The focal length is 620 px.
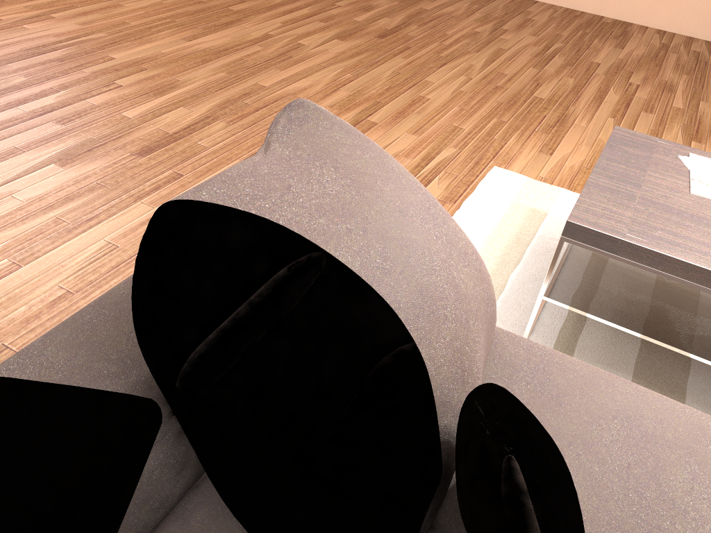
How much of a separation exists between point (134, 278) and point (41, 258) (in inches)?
63.7

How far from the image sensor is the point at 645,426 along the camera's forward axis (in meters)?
1.18

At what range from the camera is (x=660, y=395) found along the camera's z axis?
1274mm

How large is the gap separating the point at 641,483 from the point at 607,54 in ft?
16.1

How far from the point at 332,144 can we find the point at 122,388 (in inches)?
21.8

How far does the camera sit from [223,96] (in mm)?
3588

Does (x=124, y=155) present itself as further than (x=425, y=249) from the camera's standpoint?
Yes

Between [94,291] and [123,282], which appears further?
[94,291]

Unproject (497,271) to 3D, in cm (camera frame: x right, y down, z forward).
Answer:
(58, 2, 250)

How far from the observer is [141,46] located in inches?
161

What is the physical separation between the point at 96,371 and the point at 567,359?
94 centimetres

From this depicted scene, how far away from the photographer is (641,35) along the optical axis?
228 inches

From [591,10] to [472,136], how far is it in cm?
371

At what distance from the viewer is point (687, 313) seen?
1.97m

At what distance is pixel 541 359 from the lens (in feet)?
4.30

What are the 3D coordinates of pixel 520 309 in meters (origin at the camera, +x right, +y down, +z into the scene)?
(0.62, 0.16, 2.31)

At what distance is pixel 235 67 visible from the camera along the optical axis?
3.98 metres

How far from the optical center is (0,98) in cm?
325

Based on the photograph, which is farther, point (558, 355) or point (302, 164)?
point (558, 355)

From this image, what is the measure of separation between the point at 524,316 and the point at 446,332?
4.68 feet

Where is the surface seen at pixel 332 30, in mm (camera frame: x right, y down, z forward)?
(-182, -1849, 4831)

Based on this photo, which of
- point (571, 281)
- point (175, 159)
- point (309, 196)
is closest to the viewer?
point (309, 196)

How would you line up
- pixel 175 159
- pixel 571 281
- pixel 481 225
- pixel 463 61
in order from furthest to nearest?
1. pixel 463 61
2. pixel 175 159
3. pixel 481 225
4. pixel 571 281
